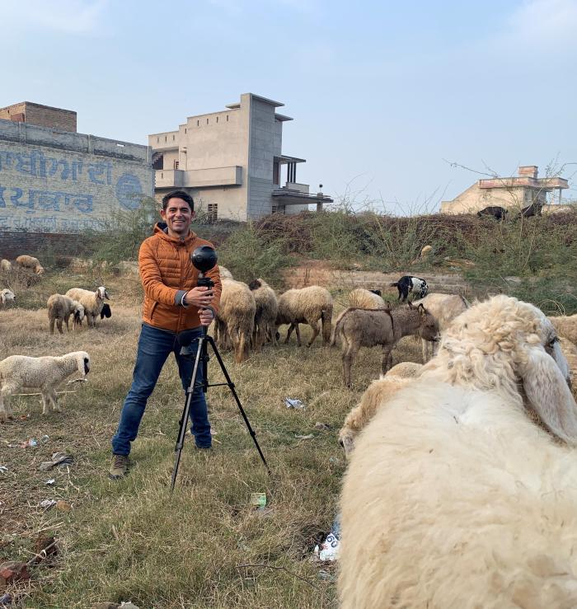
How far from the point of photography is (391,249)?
45.7ft

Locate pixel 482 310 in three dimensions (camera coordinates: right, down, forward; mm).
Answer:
(1133, 34, 2744)

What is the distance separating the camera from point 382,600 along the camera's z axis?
1190 millimetres

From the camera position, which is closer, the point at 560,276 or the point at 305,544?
the point at 305,544

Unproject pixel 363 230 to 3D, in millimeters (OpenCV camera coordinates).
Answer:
(2579, -2565, 16250)

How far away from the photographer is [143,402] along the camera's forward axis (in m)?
4.01

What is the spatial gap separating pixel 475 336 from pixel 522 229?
29.1 feet

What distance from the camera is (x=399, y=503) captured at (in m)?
1.31

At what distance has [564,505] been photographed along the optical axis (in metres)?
1.10

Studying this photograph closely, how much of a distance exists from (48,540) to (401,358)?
6.49m

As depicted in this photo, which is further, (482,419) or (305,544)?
(305,544)

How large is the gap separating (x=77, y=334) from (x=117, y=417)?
493 cm

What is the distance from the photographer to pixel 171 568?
2701mm

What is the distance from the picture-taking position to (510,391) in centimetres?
226

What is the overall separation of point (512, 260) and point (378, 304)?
2.90m

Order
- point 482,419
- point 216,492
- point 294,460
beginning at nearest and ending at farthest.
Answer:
1. point 482,419
2. point 216,492
3. point 294,460

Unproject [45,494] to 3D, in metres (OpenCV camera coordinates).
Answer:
(-1.95, 1.53, 3.77)

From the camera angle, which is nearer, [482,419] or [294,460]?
[482,419]

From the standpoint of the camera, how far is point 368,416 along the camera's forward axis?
141 inches

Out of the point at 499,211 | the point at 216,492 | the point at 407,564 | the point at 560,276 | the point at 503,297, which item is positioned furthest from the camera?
the point at 499,211

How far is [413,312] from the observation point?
24.7 feet

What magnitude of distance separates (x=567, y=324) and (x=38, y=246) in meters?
23.1

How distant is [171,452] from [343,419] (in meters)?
2.06
